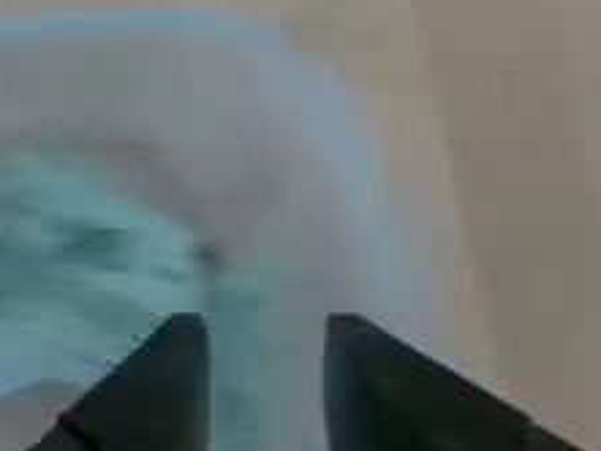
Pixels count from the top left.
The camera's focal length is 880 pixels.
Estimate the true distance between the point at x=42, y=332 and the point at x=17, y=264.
1.2 cm
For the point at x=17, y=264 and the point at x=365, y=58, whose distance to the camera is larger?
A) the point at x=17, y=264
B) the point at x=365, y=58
B
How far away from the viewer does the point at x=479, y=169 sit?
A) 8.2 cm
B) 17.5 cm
B
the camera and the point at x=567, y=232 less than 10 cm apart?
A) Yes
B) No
B
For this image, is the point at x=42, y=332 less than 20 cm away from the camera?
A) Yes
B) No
A
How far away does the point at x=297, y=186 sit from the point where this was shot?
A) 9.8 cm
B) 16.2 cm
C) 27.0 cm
B
